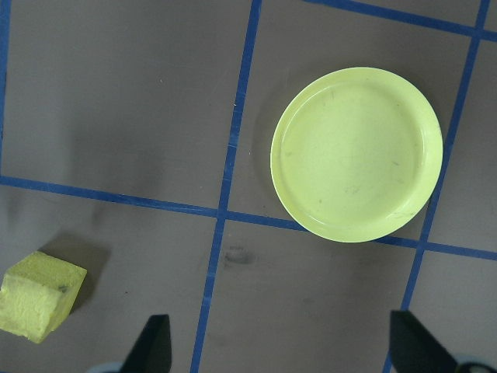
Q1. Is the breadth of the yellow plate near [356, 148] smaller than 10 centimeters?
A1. no

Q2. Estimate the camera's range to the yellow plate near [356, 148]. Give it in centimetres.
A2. around 39 centimeters

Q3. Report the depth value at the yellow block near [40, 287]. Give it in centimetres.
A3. around 34 centimeters

